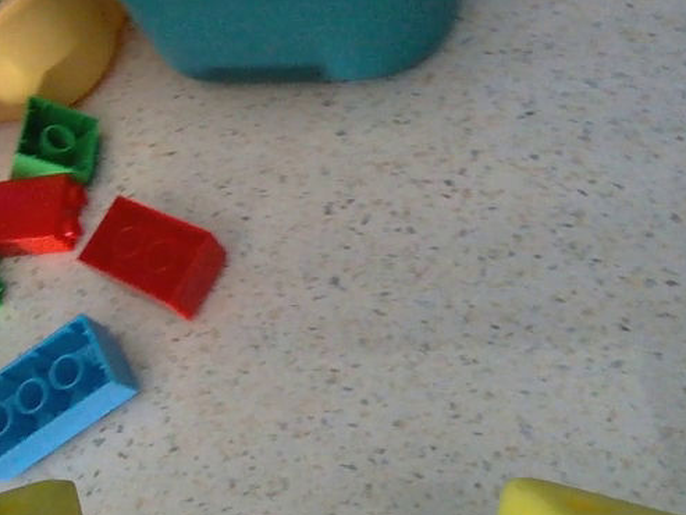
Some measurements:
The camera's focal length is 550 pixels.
Q1. If x were measured rightward from the left edge, which of the red lego located at (153, 254) and the image centre would have the higher x, the centre or the object? Format: JSON
A1. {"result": "the centre"}

Q2. If only the right half of the picture were kept, would the blue lego located at (41, 394) be cropped out? Format: JSON
A2. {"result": "yes"}

Q3. To drag a selection box from the center of the red lego located at (153, 254) to the center of the blue lego located at (41, 394) in top-origin pixel coordinates, would the y displacement be negative or positive? Format: JSON
A3. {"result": "positive"}

Q4. Which way would a fan aimed from the blue lego located at (41, 394) at the red lego located at (153, 254) push the air, left or right as seen by the camera? Format: JSON
A4. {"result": "right"}

